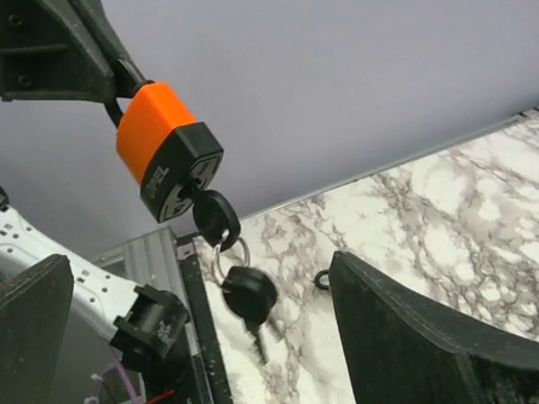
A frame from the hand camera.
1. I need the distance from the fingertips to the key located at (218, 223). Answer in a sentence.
Measured at the fingertips, my distance to the key located at (218, 223) is 38 mm.
